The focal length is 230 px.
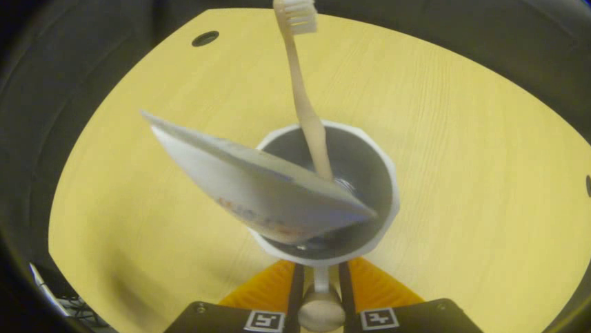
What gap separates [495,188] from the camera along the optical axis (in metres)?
0.190

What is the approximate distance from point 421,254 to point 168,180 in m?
0.300

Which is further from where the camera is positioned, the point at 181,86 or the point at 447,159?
the point at 181,86

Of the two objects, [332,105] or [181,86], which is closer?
[332,105]

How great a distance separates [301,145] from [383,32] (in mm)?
340

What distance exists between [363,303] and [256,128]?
0.222 m

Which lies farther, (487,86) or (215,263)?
(487,86)

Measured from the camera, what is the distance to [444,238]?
185 millimetres

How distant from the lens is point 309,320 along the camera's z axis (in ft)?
0.259

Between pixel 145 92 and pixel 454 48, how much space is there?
611 mm

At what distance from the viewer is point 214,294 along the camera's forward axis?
188mm

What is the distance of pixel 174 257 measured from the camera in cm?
20.5

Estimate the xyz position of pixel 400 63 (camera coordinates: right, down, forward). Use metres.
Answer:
(0.155, -0.178, 0.272)

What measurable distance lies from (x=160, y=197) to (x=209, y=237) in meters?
0.086

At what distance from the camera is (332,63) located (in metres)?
0.279

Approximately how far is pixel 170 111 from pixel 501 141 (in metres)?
0.483

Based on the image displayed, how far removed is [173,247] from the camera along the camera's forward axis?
0.685 feet

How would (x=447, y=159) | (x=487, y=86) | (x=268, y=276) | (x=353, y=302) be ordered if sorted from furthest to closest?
(x=487, y=86), (x=447, y=159), (x=268, y=276), (x=353, y=302)

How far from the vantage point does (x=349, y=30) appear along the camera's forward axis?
30.8 cm

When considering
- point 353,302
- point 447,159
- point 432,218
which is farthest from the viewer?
point 447,159

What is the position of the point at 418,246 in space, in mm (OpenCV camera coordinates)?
(123, 95, 185)

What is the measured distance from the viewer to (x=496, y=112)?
8.92 inches

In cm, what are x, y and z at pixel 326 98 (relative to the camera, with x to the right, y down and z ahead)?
(3.7, -9.5, 25.7)
